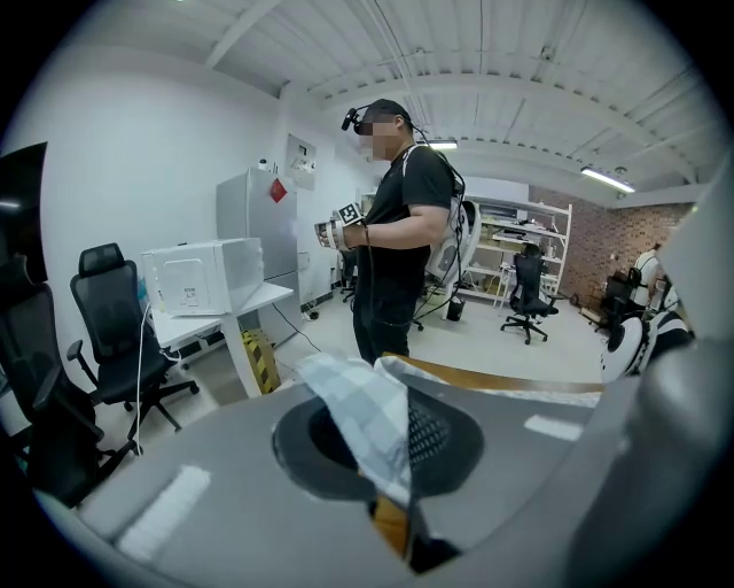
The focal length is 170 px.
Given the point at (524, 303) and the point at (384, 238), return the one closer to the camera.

The point at (384, 238)

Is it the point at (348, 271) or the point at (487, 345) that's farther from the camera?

The point at (348, 271)

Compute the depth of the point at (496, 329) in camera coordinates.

1.89 meters

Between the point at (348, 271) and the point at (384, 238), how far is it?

1.87 meters

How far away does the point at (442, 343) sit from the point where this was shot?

1.66 meters

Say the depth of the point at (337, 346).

1.60 meters

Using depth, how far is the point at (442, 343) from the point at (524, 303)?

1.08 meters

